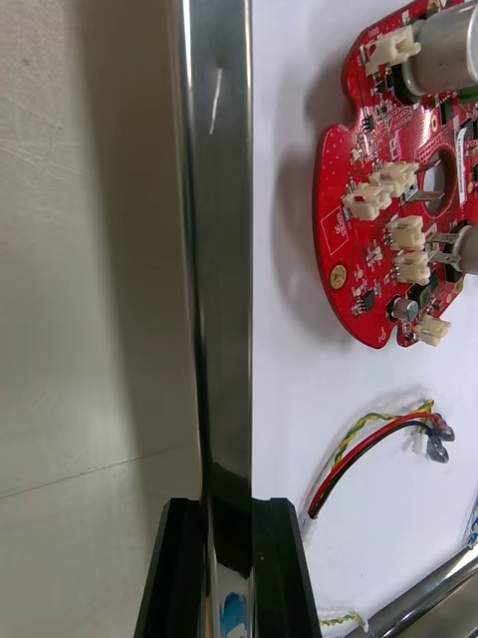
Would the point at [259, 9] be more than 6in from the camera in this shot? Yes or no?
no
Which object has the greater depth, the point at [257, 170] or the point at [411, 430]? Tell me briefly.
The point at [411, 430] lies farther out.
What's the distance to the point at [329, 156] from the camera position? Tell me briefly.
Looks like 4.1in.
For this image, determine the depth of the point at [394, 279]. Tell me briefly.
I'd say 4.9in.
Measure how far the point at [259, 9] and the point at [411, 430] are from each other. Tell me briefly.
Looks like 7.0in.
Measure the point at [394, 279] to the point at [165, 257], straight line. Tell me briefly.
2.9in
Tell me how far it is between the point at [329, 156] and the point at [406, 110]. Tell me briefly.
It comes to 1.3in.
